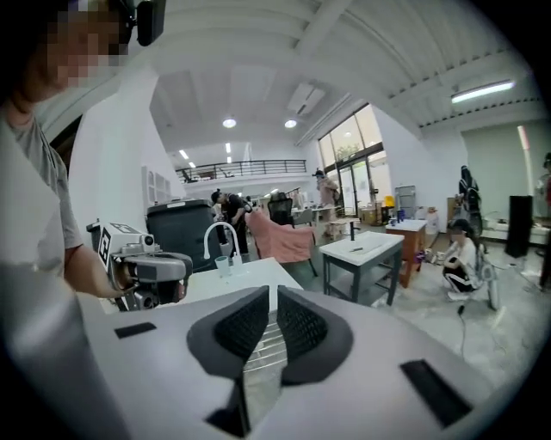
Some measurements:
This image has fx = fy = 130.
Find the distance between the point at column 326, row 186 and the camera. Measure in m.
2.8 m
Along the viewing direction, how far away is the point at column 362, row 114? Measure in m.
3.5 m
How far does the camera sit from the point at column 354, row 238? Measure in m.
1.1 m
camera to the point at column 290, row 105 distance pls
Measure in m.
4.2 m
Which sits in front relative to the camera, the point at column 328, row 137 or the point at column 374, row 215?
The point at column 374, row 215
For this image, determine the depth of the point at column 277, row 109. Measure in m.
4.6 m
